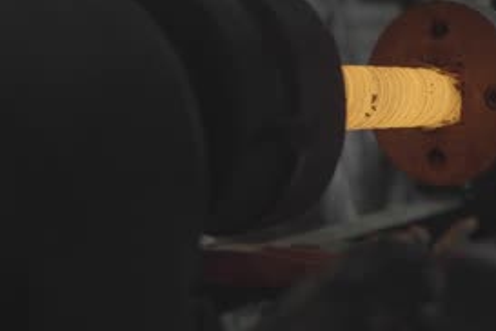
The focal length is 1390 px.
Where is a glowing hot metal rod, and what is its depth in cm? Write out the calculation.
Location: (400, 99)
Endpoints: (346, 95), (460, 100)
Size in pixels = √((460 − 346)² + (100 − 95)²) = 114 px
True size ≈ 11.2 cm
Distance = focal length × true size ÷ size in pixels = 1390 × 11.2 ÷ 114 = 136.6 cm
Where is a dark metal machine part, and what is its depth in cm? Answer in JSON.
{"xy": [255, 93], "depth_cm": 111.2}
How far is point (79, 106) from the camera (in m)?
0.985
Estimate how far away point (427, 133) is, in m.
1.464
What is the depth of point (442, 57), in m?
1.451
